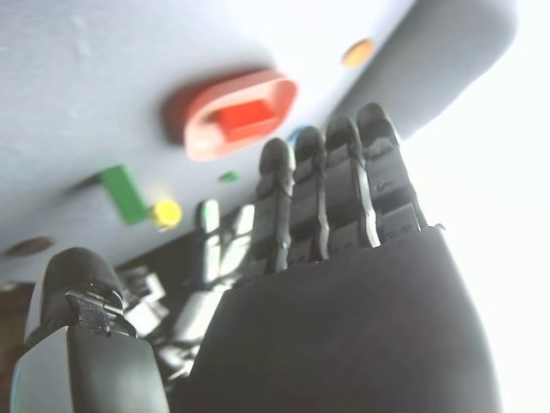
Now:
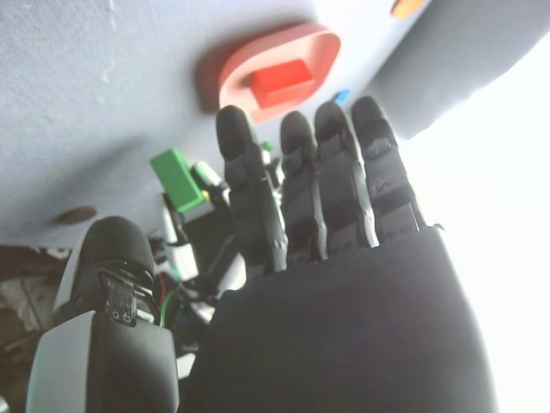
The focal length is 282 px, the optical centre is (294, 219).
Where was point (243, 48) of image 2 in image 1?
[208, 90]
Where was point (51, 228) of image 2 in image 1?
[3, 260]
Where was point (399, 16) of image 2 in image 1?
[349, 65]
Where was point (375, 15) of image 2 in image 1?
[329, 63]
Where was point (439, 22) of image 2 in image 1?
[385, 70]
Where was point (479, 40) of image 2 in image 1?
[418, 86]
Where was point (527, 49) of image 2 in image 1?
[458, 95]
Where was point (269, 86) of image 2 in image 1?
[234, 122]
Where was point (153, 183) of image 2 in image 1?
[113, 212]
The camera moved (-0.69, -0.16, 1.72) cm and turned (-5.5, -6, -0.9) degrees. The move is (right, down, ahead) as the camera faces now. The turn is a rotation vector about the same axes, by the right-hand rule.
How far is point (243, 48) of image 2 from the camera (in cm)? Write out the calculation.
Match in image 1: (208, 90)
Lens distortion: small
With the camera's turn undone = (208, 90) rotated by (5.5, 6, 0.9) degrees = (238, 58)
Shift in y = 58 - 48 = 10 px
Pixels from centre = 58 - 219 = -161 px
Depth = (focal length · move down - pixels from centre · move ahead) / shift = (282 · (-0.16) - (-161) · 1.72) / 10 = (-45.12 - (-276.92)) / 10 = 231.8 / 10 = 23.2 cm
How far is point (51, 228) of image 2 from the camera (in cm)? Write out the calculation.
Match in image 1: (3, 260)
Lens distortion: too large to triangulate
Depth by eye ≈ 39.0 cm
